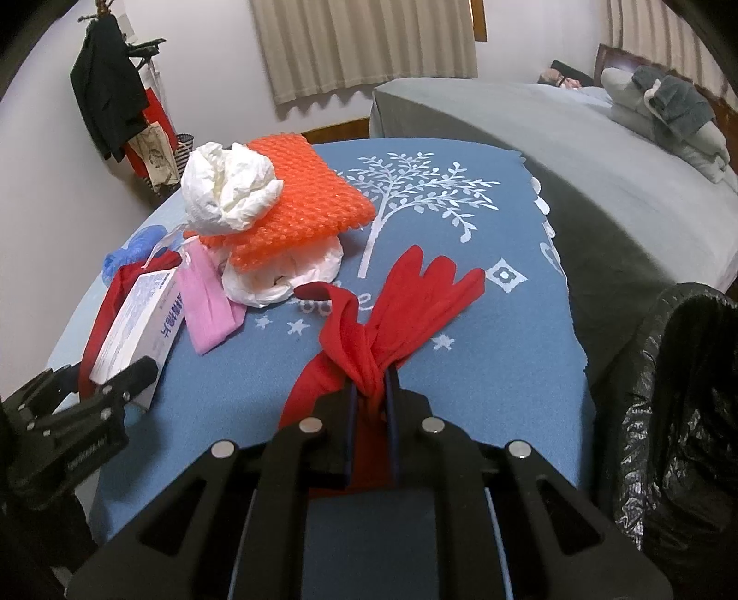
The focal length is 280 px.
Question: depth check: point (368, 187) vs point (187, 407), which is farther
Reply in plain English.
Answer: That would be point (368, 187).

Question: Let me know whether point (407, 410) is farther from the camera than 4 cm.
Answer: Yes.

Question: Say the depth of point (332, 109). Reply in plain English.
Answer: I'd say 168.5 cm.

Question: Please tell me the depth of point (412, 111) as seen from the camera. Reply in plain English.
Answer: Depth: 95.0 cm.

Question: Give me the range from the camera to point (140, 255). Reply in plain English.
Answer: Somewhere near 22.4 cm.

